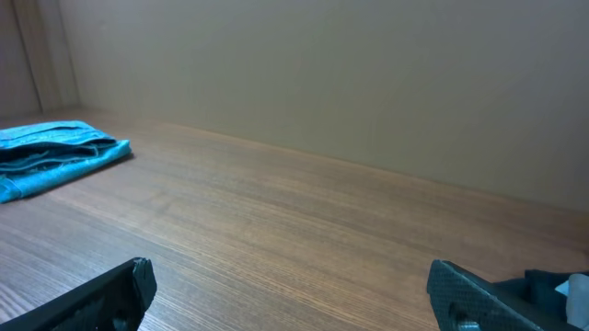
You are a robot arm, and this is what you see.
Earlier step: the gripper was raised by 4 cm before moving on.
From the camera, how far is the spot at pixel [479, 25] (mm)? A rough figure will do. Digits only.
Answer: 462
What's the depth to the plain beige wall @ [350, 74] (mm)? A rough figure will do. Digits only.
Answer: 572
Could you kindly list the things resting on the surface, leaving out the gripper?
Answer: Folded blue fabric, and a dark and pale fabric-like item
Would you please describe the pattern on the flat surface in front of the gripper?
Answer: It has a brown wood-grain pattern with fine streaks.
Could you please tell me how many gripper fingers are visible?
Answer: Two gripper fingers
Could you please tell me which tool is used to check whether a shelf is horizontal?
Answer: A spirit level
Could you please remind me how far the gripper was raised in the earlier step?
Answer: The gripper was raised by 4 cm.
